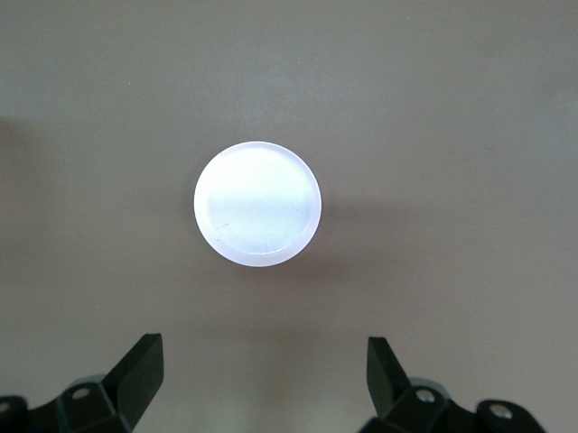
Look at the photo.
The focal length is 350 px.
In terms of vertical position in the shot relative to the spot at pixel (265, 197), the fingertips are further down.
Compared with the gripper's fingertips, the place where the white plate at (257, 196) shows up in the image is higher.
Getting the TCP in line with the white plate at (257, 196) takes 4 cm left and 5 cm up.
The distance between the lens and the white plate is 52 cm.
